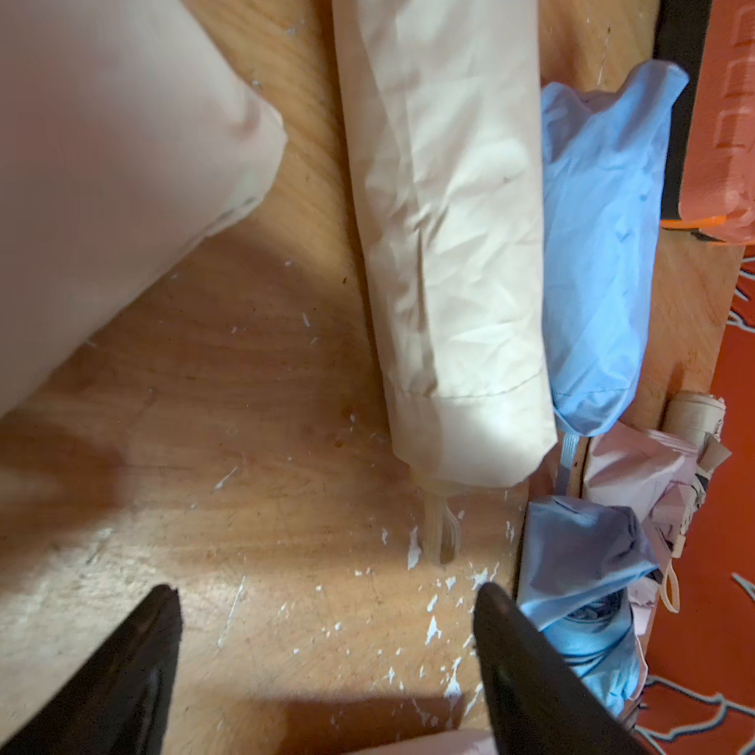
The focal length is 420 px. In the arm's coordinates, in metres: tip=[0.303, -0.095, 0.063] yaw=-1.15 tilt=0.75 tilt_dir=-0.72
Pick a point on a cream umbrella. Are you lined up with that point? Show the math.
Cream umbrella: at (446, 228)
Where the gripper would land if lowered vertically: (227, 517)
Offset right in the picture ~ 0.044 m
Offset up in the picture ~ 0.080 m
Picture right, in the arm's axes = (cos(yaw), sin(yaw)) = (cos(-1.15), sin(-1.15)) = (0.408, -0.913)
Picture up, in the arm's axes = (-sin(yaw), cos(yaw)) = (0.913, 0.408)
Move = offset right * picture right + offset up * picture up = 0.044 * (0.408, -0.913) + 0.080 * (0.913, 0.408) = (0.091, -0.008) m
Goal = tip + move = (0.303, -0.095) + (0.091, -0.008) = (0.394, -0.103) m
Length of the move = sqrt(0.091**2 + (-0.008)**2) = 0.091 m
Lined up (within 0.02 m)? 0.091 >= 0.02, so no
